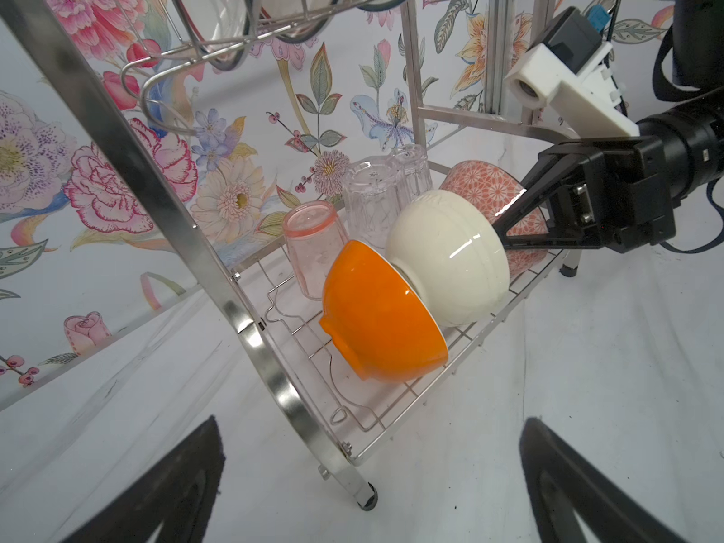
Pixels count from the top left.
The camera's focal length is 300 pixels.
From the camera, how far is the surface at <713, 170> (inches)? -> around 7.8 inches
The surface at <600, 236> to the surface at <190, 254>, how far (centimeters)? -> around 26.5 centimeters
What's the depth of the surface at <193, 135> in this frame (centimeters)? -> around 44.7 centimeters
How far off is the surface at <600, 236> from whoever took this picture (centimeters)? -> around 21.5 centimeters
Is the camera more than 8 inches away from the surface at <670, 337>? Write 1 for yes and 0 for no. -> 1
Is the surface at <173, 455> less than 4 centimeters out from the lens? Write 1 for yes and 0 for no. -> 0
